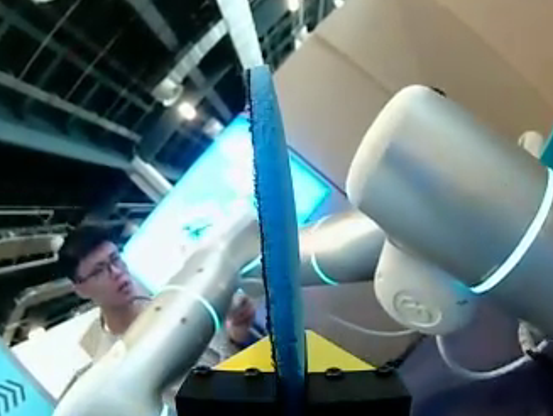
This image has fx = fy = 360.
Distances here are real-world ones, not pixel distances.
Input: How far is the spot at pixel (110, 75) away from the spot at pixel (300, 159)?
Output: Estimated: 596.7 centimetres.
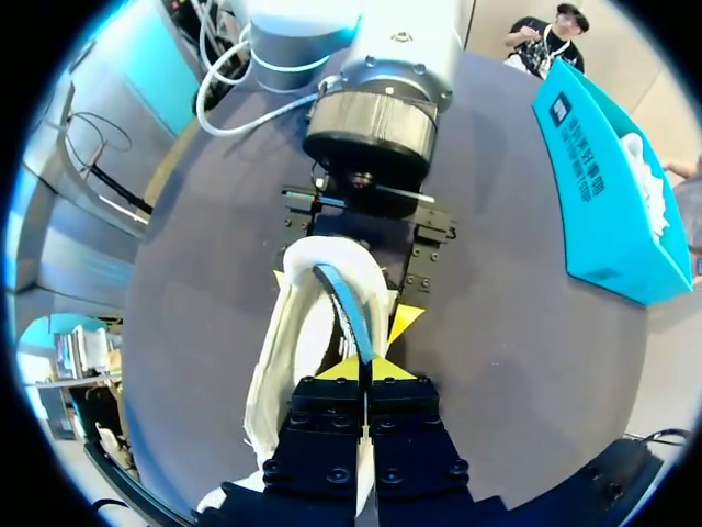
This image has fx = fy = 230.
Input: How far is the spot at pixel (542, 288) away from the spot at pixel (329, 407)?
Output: Estimated: 25.6 centimetres.
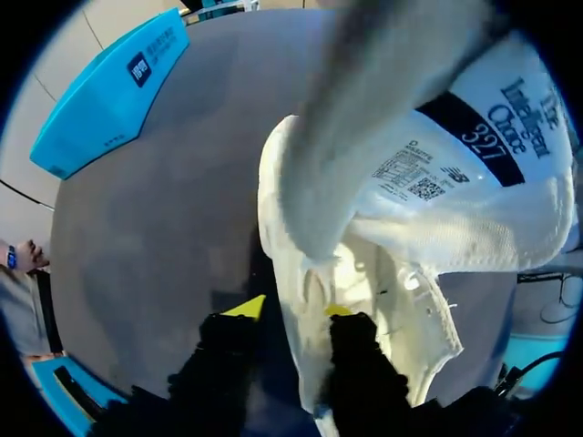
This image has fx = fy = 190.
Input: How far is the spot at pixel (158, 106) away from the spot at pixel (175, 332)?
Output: Estimated: 32.6 centimetres.
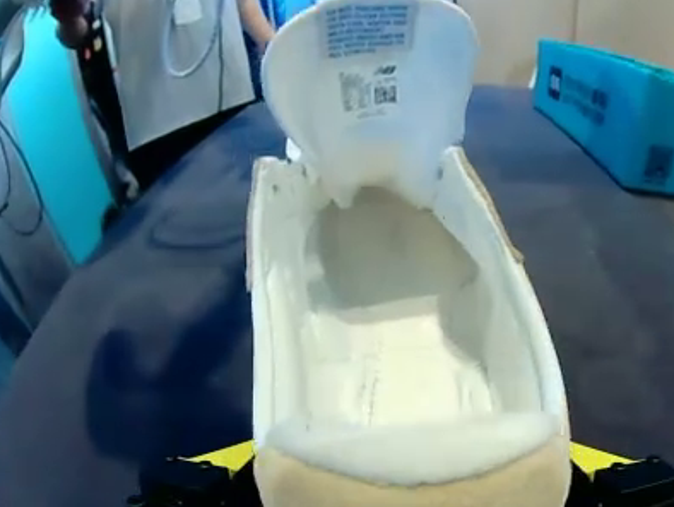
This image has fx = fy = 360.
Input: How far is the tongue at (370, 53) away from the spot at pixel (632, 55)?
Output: Estimated: 220.5 centimetres.
